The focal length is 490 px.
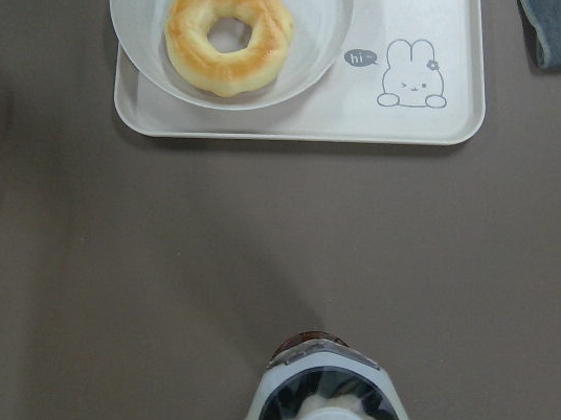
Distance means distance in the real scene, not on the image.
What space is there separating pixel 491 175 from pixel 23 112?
0.392 metres

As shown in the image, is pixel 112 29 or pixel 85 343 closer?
pixel 85 343

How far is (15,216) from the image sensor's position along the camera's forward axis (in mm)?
395

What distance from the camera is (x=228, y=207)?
39.7 cm

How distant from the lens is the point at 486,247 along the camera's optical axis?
39.4cm

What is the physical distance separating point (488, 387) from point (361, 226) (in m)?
0.160

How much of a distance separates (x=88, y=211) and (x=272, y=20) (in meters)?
0.212

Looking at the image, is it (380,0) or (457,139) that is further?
(380,0)

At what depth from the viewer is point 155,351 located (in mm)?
380

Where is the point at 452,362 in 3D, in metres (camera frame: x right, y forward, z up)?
(0.136, 0.380, -0.120)

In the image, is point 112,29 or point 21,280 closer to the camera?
point 21,280

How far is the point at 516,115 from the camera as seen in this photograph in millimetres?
412

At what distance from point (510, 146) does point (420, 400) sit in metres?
0.223

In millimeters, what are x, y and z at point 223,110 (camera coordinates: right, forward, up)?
(-47, 406, 83)

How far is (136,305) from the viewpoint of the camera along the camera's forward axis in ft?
1.262

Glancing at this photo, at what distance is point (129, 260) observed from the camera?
0.390 m

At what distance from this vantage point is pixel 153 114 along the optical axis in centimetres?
40.6

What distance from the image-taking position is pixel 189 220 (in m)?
0.396

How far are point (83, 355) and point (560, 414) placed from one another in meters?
0.375

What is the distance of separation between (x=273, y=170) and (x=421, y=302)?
0.526 feet

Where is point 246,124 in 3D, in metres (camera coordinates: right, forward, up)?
(-0.028, 0.404, 0.071)
